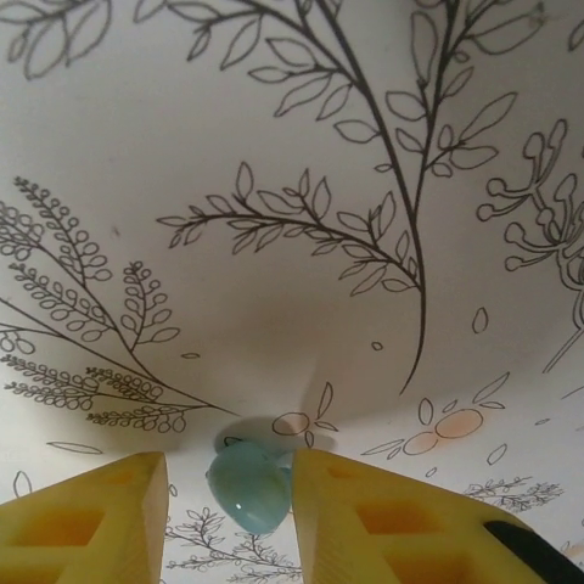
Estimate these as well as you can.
For this image, determine the depth of the tiny teal earbud. (in centimetres) No need to be exact. Leave out the unit.
9
